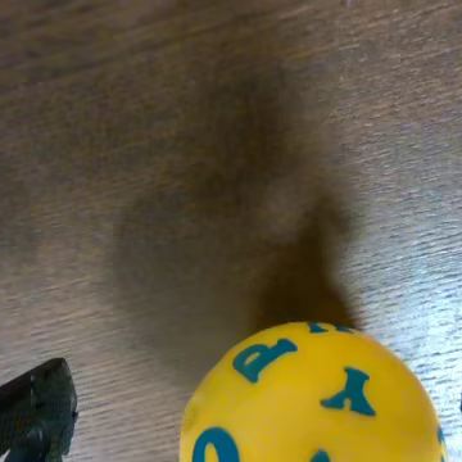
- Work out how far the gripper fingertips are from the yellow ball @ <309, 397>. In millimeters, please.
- 13 millimeters.
